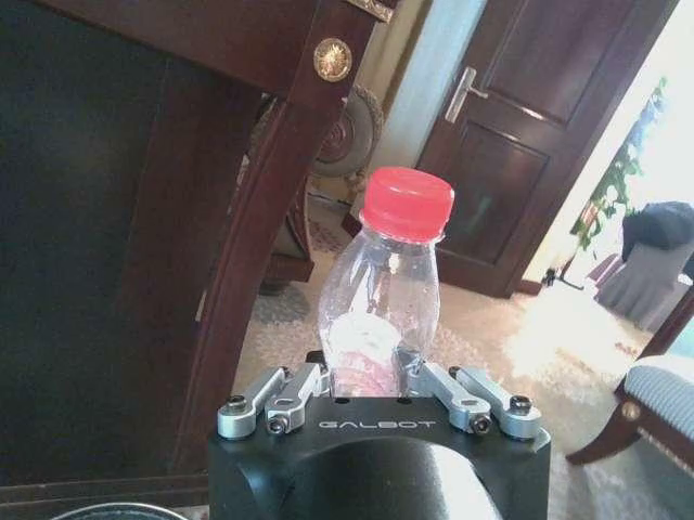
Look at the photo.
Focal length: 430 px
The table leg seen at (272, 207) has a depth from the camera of 0.57 m.
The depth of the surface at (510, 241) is 2.29 m.
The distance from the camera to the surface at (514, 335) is 1.99 m.
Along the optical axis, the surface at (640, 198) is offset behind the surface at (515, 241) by 0.61 m.
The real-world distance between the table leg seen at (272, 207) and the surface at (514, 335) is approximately 1.73 m.
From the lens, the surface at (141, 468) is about 0.69 m away.
